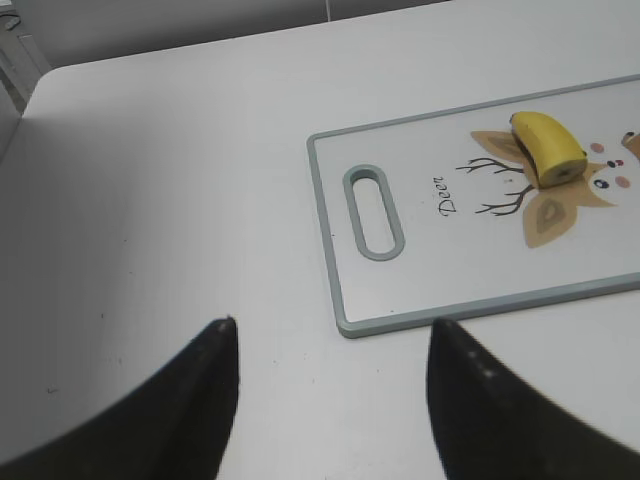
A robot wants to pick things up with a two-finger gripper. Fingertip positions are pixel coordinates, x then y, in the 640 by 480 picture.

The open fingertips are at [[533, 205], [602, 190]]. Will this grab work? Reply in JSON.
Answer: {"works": false, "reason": "misses"}

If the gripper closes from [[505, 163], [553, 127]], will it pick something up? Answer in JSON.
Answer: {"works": true}

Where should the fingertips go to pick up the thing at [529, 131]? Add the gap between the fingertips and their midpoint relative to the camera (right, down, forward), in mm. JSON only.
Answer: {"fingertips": [[492, 155], [588, 145]], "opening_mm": 80, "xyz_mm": [192, -63, 434]}

